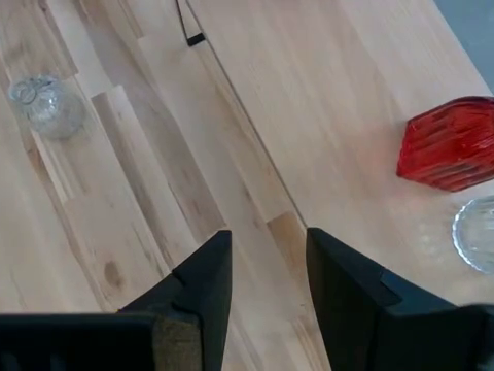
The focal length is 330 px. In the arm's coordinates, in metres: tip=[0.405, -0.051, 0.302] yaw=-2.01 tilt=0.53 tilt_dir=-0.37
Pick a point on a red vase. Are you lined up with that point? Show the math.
Red vase: at (468, 139)
Spot straight below the gripper: (257, 244)
Gap right in the image ≈ 0.134 m
Gap up in the image ≈ 0.065 m
Image right, in the arm's axes = (cos(yaw), sin(yaw)) = (cos(-2.01), sin(-2.01)) = (-0.425, -0.905)
Image up, in the arm's axes = (-sin(yaw), cos(yaw)) = (0.905, -0.425)
Move = gap right × image right + gap up × image up = 0.134 × (-0.425, -0.905) + 0.065 × (0.905, -0.425) = (0.002, -0.149) m
New position = tip + move = (0.405, -0.051) + (0.002, -0.149) = (0.407, -0.200) m
Length of the move = √(0.002² + (-0.149)²) = 0.149 m
Lined up (within 0.02 m)? 0.149 ≥ 0.02, so no
